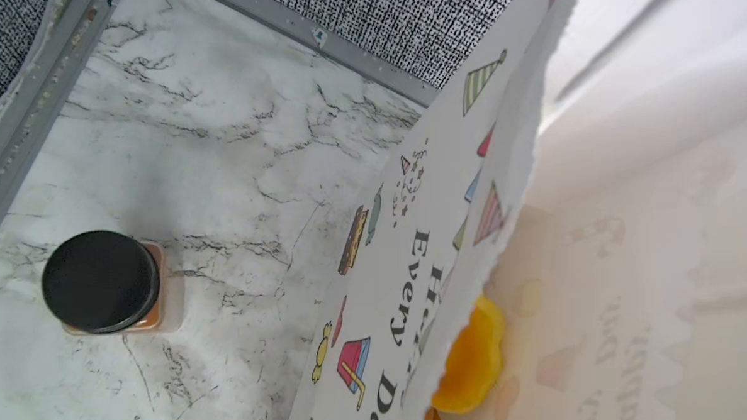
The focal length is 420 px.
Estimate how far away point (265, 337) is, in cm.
30.1
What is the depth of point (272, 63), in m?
0.34
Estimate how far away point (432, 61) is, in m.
0.39
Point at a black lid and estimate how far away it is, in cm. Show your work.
Pixel: (99, 272)
Opposite edges: (100, 231), (100, 333)
Apparent size = 333 − 231 = 102 px
Actual size ≈ 4.2 cm
Depth = focal length × actual size ÷ apparent size = 420 × 4.2 ÷ 102 = 17.3 cm
